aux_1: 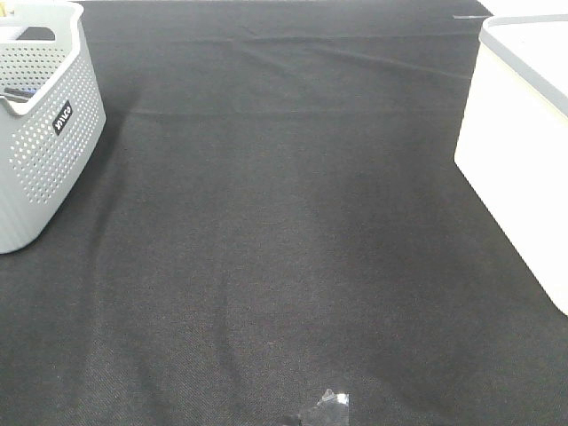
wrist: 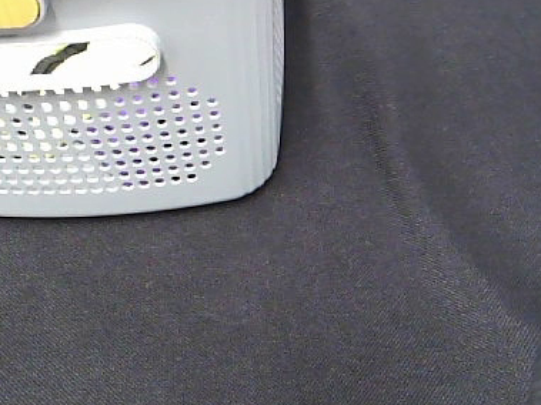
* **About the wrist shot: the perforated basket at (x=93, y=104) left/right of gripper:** left
